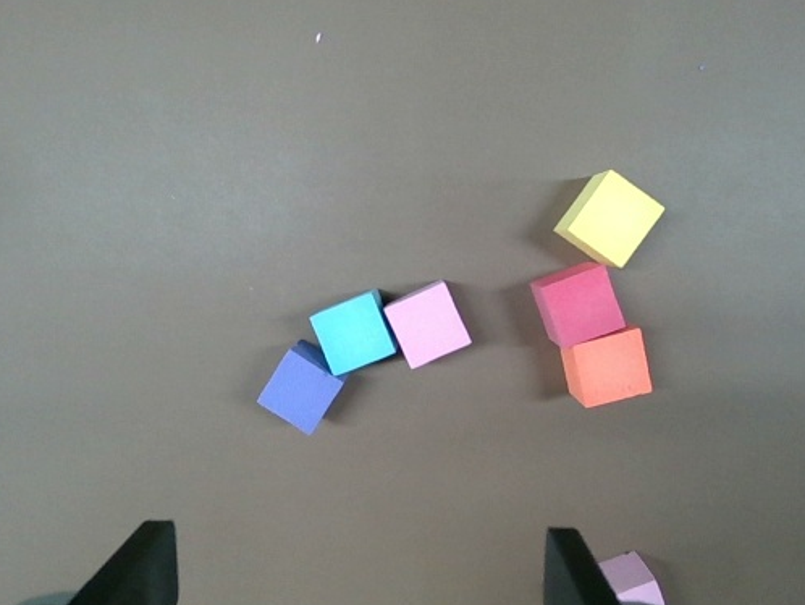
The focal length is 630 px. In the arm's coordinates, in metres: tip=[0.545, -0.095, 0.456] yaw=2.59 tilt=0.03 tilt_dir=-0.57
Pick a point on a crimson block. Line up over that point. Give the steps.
Crimson block: pixel (577, 304)
Where the gripper would land: (404, 353)
Offset right in the picture: about 0.155 m
Offset up in the picture: about 0.039 m
Picture right, in the arm's axes = (cos(yaw), sin(yaw)) = (cos(2.59), sin(2.59)) = (-0.852, 0.524)
Picture up, in the arm's axes = (-sin(yaw), cos(yaw)) = (-0.524, -0.852)
Move = offset right * picture right + offset up * picture up = 0.155 * (-0.852, 0.524) + 0.039 * (-0.524, -0.852) = (-0.152, 0.048) m
Goal = tip + move = (0.545, -0.095) + (-0.152, 0.048) = (0.393, -0.047) m
Length of the move = sqrt((-0.152)^2 + 0.048^2) = 0.159 m
Lined up already (within 0.02 m)? 0.159 >= 0.02, so no
